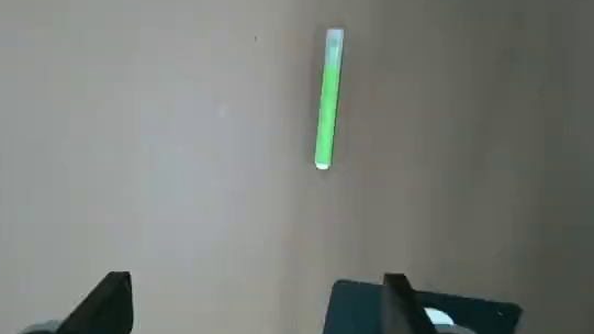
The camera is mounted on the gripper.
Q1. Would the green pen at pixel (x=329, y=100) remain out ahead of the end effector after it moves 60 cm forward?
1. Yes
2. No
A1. 2

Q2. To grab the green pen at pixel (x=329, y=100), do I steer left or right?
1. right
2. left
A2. 1

